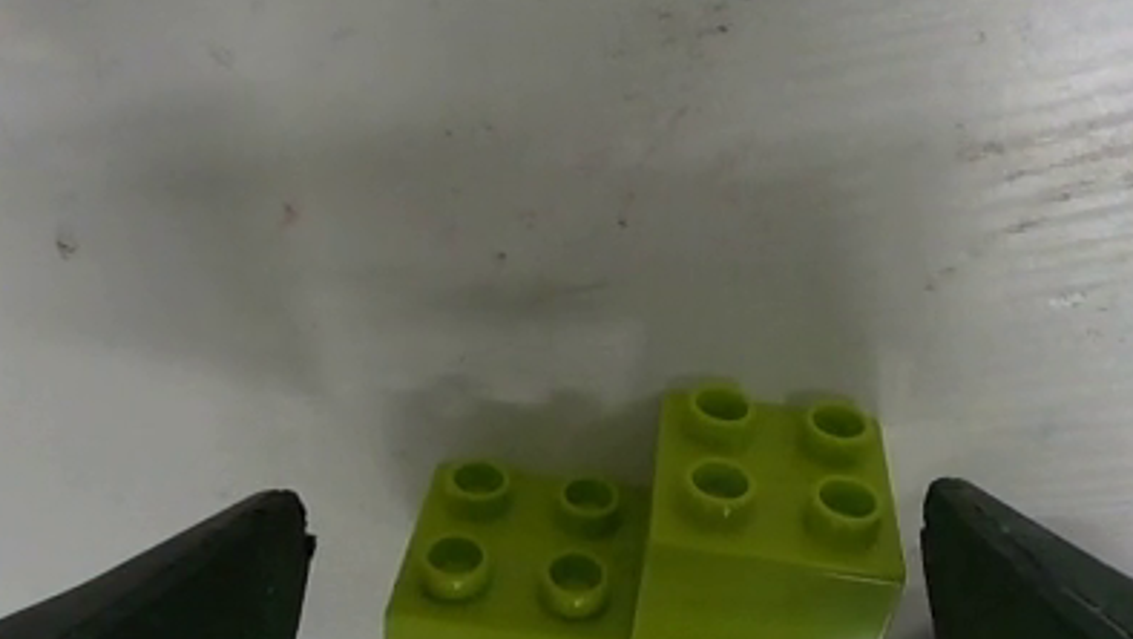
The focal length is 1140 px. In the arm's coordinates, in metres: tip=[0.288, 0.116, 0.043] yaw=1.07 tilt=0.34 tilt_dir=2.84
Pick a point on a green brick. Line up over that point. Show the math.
Green brick: at (772, 533)
Where the gripper would land: (626, 426)
Offset right in the image ~ 0.021 m
Offset up in the image ~ 0.002 m
Image right, in the arm's axes = (cos(yaw), sin(yaw)) = (cos(1.07), sin(1.07)) = (0.480, 0.877)
Image up, in the arm's axes = (-sin(yaw), cos(yaw)) = (-0.877, 0.480)
Move = offset right * image right + offset up * image up = 0.021 * (0.480, 0.877) + 0.002 * (-0.877, 0.480) = (0.008, 0.019) m
Target = tip + move = (0.288, 0.116) + (0.008, 0.019) = (0.296, 0.135) m
Distance to move = sqrt(0.008**2 + 0.019**2) = 0.021 m
Lined up before moving (within 0.02 m)? 0.021 >= 0.02, so no
